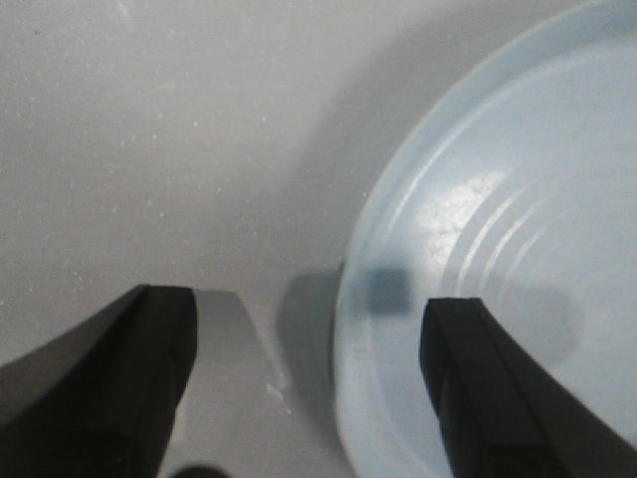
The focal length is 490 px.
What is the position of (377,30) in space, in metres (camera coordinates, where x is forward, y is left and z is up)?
(0.127, -0.015, 0.048)

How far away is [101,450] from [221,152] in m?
0.079

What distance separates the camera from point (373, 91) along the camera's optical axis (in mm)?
130

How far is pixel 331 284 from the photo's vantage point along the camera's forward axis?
14.0 centimetres

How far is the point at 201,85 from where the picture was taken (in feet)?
0.409

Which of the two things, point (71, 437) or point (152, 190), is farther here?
point (152, 190)

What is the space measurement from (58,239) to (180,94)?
49 mm

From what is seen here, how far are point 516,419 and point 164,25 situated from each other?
113 mm

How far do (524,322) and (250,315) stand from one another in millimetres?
83

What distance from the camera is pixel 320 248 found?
0.451ft

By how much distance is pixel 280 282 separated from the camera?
0.138 metres

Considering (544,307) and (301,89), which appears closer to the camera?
(301,89)

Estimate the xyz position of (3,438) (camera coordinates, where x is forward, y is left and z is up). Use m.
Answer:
(0.064, 0.041, -0.029)

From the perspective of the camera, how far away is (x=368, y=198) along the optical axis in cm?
13.6

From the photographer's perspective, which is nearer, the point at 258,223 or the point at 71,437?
the point at 71,437

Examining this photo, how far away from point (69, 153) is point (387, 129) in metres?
0.082

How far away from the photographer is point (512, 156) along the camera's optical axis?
13.9cm

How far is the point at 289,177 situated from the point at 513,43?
70 mm

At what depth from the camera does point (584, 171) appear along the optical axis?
0.470 ft

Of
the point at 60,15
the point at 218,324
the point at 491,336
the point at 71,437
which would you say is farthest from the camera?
the point at 218,324

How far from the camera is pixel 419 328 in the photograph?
0.146 meters

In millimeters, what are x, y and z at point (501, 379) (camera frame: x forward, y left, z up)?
(83, -31, -27)

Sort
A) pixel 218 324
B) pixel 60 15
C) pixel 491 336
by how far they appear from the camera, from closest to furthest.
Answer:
pixel 491 336, pixel 60 15, pixel 218 324
